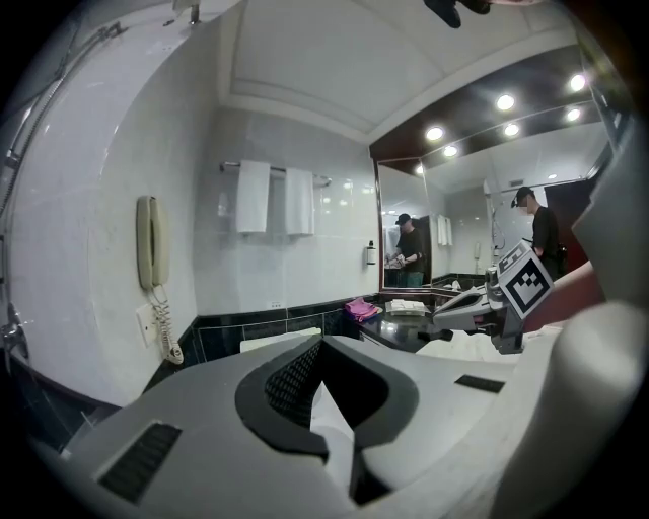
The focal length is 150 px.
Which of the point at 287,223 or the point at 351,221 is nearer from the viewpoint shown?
the point at 287,223

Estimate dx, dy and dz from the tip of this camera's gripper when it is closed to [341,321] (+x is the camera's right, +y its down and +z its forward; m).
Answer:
(0.110, 0.373, 0.862)

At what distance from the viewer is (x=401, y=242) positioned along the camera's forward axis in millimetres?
1125

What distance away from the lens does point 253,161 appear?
639 millimetres

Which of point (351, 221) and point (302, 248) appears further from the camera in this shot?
point (351, 221)

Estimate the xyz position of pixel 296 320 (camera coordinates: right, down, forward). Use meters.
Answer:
(-0.154, 0.361, 0.835)

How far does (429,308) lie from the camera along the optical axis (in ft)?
2.997

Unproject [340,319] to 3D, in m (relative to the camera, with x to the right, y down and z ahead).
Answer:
(0.111, 0.410, 0.970)

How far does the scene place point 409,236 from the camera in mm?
1105

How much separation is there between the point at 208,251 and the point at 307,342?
0.764 meters

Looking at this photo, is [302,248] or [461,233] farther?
[461,233]

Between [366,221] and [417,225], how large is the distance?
427 millimetres

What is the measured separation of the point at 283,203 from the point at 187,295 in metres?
0.646

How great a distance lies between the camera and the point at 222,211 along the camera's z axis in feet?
2.152

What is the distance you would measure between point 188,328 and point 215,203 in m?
0.585

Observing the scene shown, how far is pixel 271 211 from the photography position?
76.6 cm

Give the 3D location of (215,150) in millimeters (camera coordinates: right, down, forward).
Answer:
(-573, -573, 614)

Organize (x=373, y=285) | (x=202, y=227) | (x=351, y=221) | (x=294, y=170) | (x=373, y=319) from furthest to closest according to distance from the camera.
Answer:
(x=373, y=285) → (x=351, y=221) → (x=373, y=319) → (x=294, y=170) → (x=202, y=227)

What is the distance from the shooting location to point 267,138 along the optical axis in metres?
0.736

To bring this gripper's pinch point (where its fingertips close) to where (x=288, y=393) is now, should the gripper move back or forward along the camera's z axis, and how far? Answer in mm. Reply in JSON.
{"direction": "back", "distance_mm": 46}

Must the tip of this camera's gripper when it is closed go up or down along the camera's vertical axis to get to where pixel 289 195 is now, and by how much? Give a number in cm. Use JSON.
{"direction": "up", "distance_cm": 37.2}

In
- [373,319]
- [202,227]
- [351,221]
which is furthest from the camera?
[351,221]

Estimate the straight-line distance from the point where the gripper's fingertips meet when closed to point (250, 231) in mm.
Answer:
641

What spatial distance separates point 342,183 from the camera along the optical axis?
96.9 centimetres

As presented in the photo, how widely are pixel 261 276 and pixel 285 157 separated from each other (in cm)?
69.2

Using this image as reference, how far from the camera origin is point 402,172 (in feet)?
3.607

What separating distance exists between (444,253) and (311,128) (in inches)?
54.28
